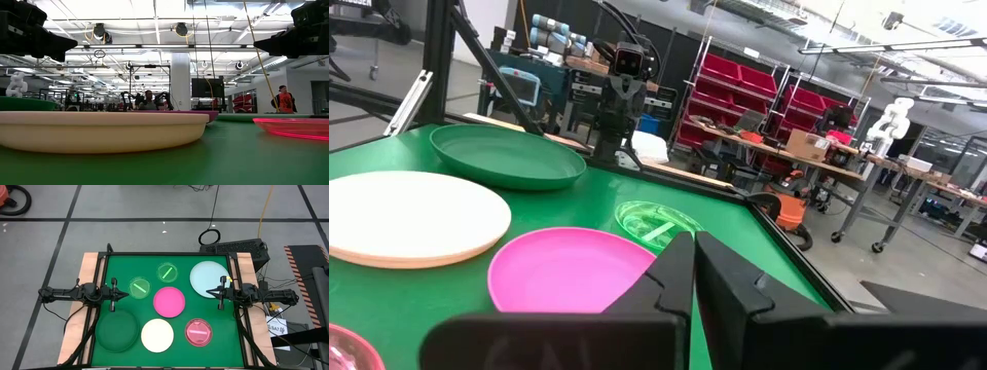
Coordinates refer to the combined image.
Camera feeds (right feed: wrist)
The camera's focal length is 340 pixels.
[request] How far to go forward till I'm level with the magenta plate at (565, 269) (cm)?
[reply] 21.8
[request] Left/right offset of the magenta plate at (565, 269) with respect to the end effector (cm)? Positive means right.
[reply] -11.5
